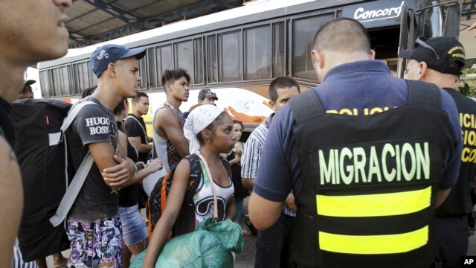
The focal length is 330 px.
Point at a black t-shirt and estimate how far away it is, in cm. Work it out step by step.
Position in the image: (78, 149)
Opposite edges: (91, 97), (93, 222)
Size in pixels = √((93 - 91)² + (222 - 97)²) = 125 px
Physical size ≈ 52.8 cm
Distance = focal length · physical size / size in pixels = 330 · 52.8 / 125 = 139.4 cm
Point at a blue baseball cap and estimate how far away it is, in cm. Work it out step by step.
Position in the image: (112, 56)
Opposite edges: (91, 62), (145, 48)
Size in pixels = √((145 - 91)² + (62 - 48)²) = 56 px
Physical size ≈ 26.9 cm
Distance = focal length · physical size / size in pixels = 330 · 26.9 / 56 = 158.5 cm
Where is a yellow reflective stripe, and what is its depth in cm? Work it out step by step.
Position in the image: (374, 204)
Opposite edges: (317, 207), (431, 198)
Size in pixels = √((431 - 317)² + (207 - 198)²) = 114 px
Physical size ≈ 33.7 cm
Distance = focal length · physical size / size in pixels = 330 · 33.7 / 114 = 97.6 cm
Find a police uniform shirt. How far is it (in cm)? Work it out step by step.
Position in the image: (346, 100)
Opposite edges: (262, 154), (444, 91)
Size in pixels = √((444 - 262)² + (154 - 91)²) = 193 px
Physical size ≈ 61.5 cm
Distance = focal length · physical size / size in pixels = 330 · 61.5 / 193 = 105.2 cm
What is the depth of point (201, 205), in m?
1.381
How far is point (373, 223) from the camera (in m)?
0.988
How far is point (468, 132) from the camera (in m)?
1.464
